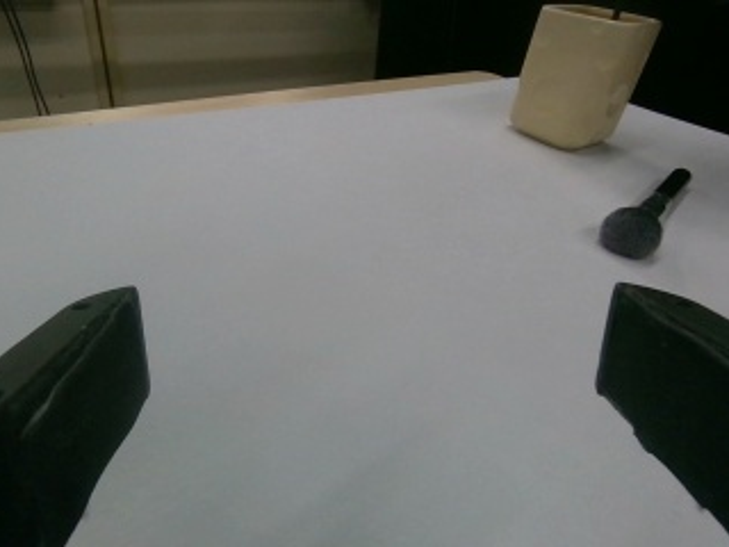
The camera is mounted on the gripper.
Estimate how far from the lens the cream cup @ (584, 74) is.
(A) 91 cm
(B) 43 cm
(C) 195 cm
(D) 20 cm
B
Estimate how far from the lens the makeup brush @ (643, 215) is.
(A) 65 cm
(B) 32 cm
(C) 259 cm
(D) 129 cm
B
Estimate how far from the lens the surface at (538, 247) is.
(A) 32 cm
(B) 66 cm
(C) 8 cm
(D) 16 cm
A
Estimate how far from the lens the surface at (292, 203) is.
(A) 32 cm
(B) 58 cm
A
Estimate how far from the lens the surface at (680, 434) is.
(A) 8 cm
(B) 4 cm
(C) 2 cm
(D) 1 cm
A
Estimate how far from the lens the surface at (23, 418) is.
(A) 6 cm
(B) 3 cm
A
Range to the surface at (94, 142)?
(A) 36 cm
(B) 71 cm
A
